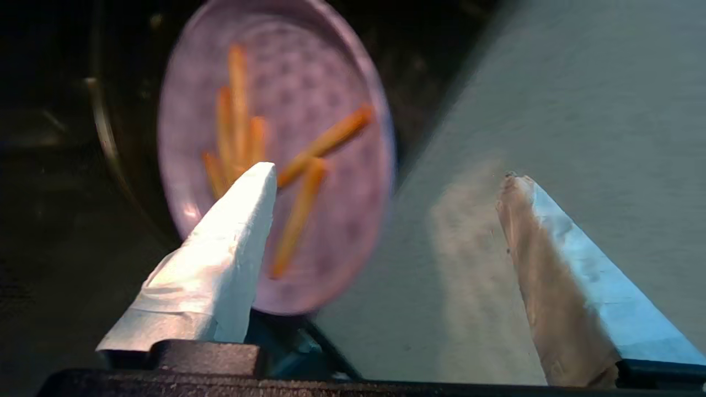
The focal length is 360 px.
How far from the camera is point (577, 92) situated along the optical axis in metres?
0.183

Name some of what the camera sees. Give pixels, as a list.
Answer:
- plate (287, 111)

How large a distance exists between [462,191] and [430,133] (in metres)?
0.041

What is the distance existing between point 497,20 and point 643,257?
0.150 m

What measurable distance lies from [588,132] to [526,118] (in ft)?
0.103

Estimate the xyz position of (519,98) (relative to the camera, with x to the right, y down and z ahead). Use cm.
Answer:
(9.2, -5.6, 19.6)

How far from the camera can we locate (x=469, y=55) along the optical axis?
0.202 meters

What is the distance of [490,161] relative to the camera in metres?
0.211

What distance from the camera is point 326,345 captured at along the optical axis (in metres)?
0.304

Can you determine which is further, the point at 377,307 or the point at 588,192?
the point at 377,307

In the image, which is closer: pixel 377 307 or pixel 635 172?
pixel 635 172

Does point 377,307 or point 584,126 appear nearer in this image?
point 584,126

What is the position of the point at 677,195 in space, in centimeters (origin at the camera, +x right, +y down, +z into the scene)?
(16.1, -0.2, 17.5)

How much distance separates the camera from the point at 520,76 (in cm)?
19.3

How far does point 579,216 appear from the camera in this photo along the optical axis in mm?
197

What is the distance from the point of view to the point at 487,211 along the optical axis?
0.719ft

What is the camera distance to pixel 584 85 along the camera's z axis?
0.181m

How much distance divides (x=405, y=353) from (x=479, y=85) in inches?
7.77
